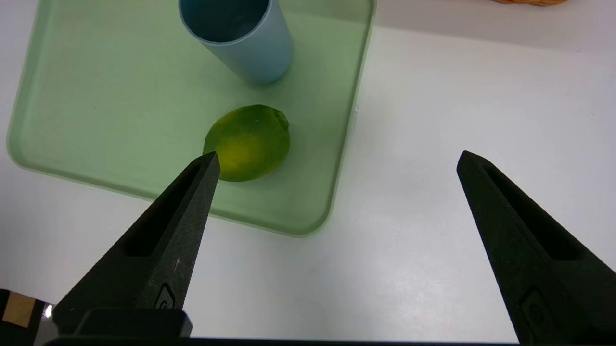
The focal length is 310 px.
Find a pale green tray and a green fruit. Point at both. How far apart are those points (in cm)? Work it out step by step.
Pale green tray: at (129, 90), depth ≈ 34.9 cm
Green fruit: at (249, 140), depth ≈ 26.5 cm
Difference in the image plane ≈ 16.6 cm
Depth difference = 34.9 - 26.5 = 8.4 cm
Distance = √(difference in the image plane² + depth difference²) = √(16.6² + 8.4²) = 18.6 cm
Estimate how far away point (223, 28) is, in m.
0.284
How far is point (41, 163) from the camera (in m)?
0.359
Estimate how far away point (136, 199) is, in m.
0.342
